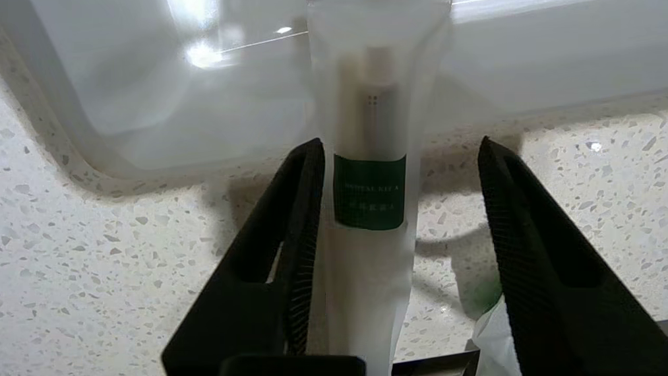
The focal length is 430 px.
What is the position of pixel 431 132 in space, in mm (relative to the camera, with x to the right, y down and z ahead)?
(37, -21, 160)

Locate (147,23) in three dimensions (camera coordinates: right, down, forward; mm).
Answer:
(-90, -80, 213)

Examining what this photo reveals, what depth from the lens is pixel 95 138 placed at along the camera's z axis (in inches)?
6.79

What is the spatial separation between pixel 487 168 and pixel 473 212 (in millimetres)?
49

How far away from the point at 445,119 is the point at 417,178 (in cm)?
2.8

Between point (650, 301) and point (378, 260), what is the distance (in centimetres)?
14.9

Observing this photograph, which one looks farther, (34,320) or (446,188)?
(34,320)

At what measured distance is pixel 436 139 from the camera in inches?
6.21

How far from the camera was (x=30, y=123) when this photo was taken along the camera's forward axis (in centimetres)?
15.0

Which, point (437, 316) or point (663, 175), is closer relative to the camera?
point (663, 175)

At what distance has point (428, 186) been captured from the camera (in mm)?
164

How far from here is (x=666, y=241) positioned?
0.598 ft

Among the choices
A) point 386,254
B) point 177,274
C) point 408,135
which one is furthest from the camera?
point 177,274

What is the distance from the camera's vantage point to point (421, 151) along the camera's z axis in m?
0.155

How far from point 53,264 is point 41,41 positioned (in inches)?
3.46

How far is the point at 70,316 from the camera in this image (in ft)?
0.664

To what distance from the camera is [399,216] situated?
6.11 inches

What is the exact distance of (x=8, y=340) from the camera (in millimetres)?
210

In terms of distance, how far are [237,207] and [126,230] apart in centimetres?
4.5

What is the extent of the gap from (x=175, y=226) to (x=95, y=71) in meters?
0.070

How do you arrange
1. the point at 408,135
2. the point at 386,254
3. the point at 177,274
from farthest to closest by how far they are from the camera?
the point at 177,274 > the point at 386,254 > the point at 408,135

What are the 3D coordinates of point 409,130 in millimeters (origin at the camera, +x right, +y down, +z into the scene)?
(26, -20, 145)
